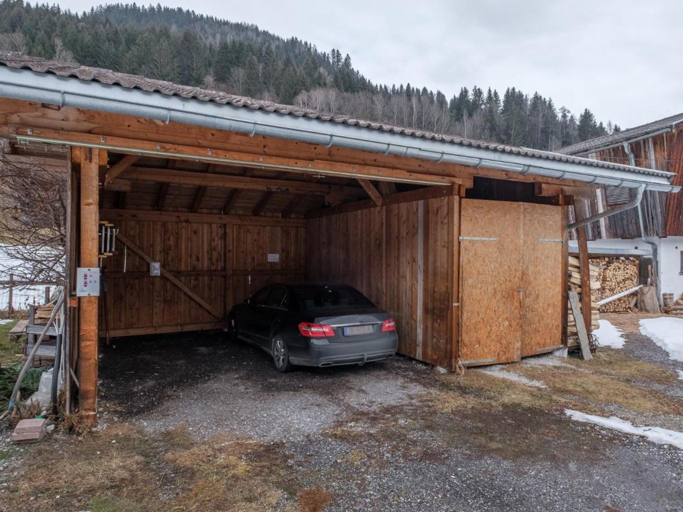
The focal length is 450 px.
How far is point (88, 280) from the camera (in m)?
4.508
